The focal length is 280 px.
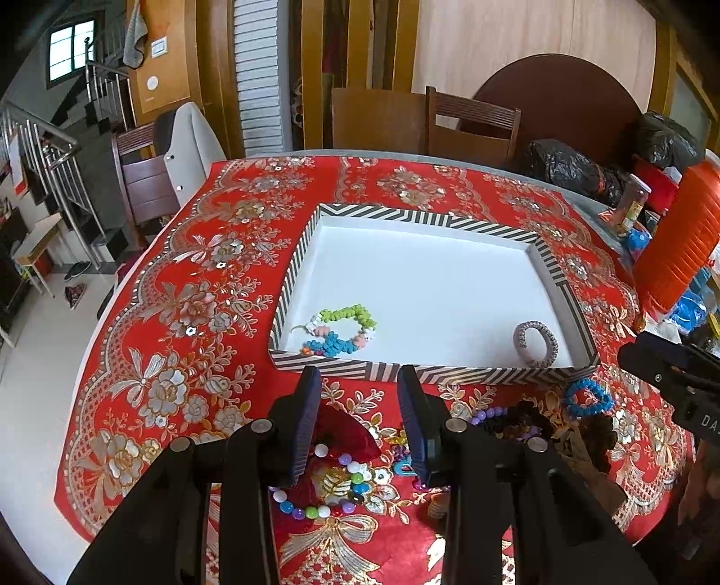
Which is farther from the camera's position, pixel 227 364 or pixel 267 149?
pixel 267 149

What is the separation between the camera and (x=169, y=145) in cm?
68.6

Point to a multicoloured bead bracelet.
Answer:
(322, 503)

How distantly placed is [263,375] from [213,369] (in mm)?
53

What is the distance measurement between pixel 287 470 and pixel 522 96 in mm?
1381

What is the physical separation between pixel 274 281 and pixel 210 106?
1048mm

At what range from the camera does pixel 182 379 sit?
221mm

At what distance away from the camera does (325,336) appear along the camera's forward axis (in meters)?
0.260

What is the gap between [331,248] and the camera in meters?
0.348

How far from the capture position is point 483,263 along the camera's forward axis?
0.344 meters

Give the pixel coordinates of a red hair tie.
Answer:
(346, 434)

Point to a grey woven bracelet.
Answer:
(535, 344)

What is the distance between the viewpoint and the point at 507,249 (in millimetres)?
370

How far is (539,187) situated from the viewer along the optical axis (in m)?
0.565

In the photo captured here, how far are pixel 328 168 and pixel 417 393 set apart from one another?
544 mm

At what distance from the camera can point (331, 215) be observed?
1.198 ft

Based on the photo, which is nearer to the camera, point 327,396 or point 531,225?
point 327,396

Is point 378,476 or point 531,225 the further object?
point 531,225

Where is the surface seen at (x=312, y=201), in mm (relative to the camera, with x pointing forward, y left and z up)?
(434, 81, 168)

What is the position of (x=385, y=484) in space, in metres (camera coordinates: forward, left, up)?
(0.177, -0.019, -0.139)
